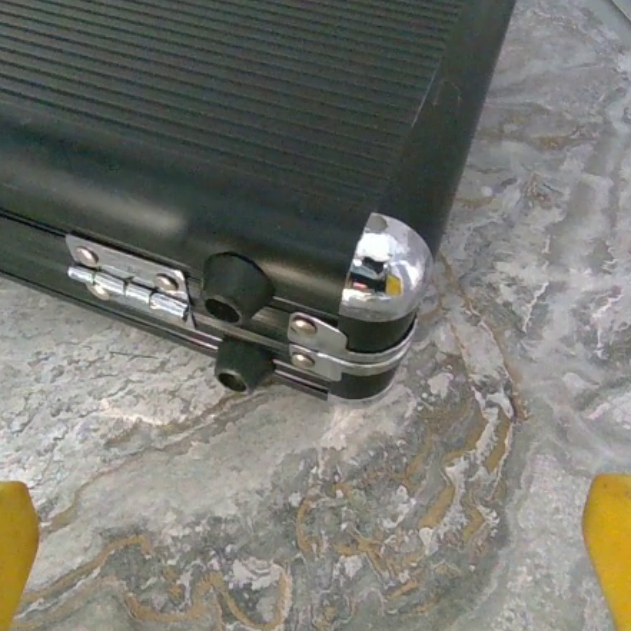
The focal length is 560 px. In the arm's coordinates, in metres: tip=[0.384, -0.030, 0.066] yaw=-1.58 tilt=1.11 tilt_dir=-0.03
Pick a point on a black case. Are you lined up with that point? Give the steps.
Black case: pixel (175, 80)
Going straight down, the gripper lands at: (304, 574)
Gap right in the picture: about -0.032 m
Gap up in the picture: about 0.096 m
Picture right, in the arm's axes = (cos(yaw), sin(yaw)) = (cos(-1.58), sin(-1.58)) = (-0.009, -1.000)
Picture up, in the arm's axes = (-sin(yaw), cos(yaw)) = (1.000, -0.009)
Move = gap right * picture right + gap up * picture up = -0.032 * (-0.009, -1.000) + 0.096 * (1.000, -0.009) = (0.096, 0.031) m
Target = tip + move = (0.384, -0.030) + (0.096, 0.031) = (0.480, 0.001) m
Distance to move = sqrt(0.096^2 + 0.031^2) = 0.101 m
Lined up (within 0.02 m)? 0.101 >= 0.02, so no
